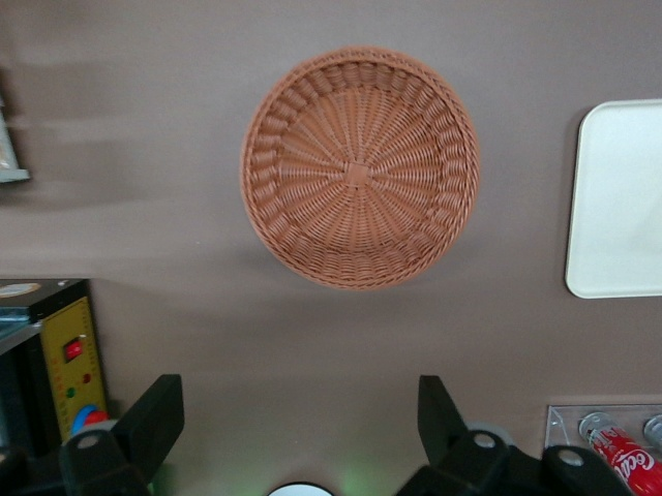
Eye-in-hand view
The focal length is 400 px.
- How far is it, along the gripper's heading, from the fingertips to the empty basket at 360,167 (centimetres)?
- 39.0 cm
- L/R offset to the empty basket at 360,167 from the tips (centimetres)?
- 5.0 cm to the right
